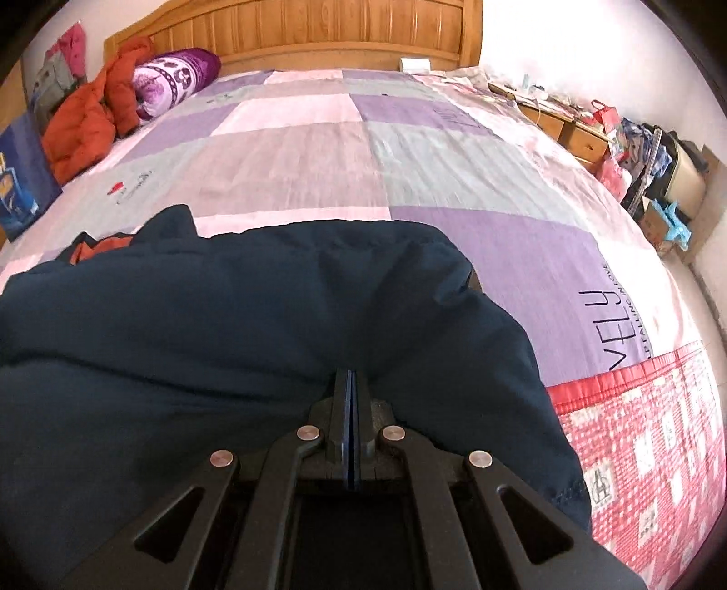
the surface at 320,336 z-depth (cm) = 13.5
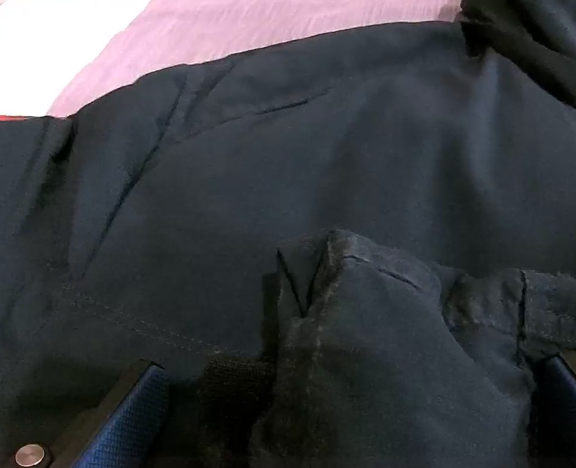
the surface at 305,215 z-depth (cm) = 11.6
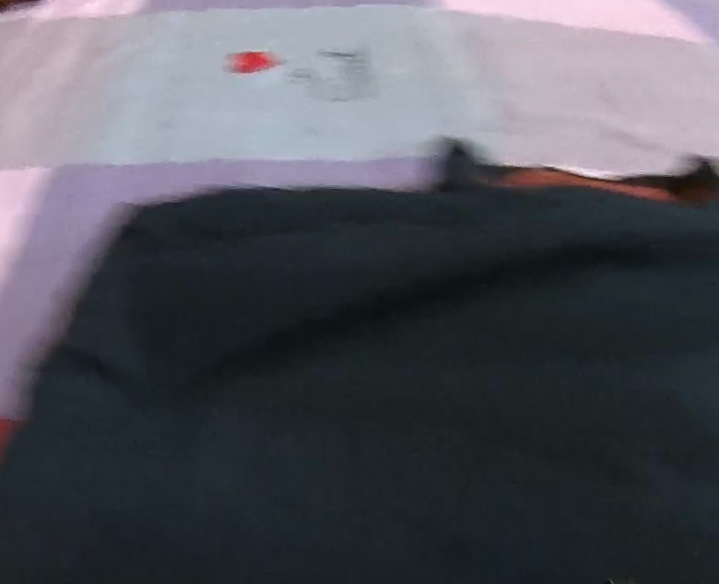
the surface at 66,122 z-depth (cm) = 38.1
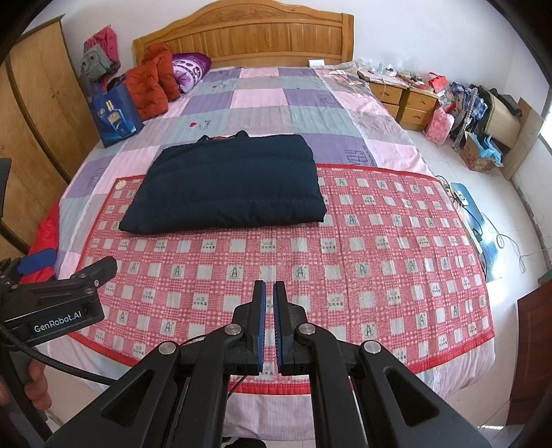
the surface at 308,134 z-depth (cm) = 83.2
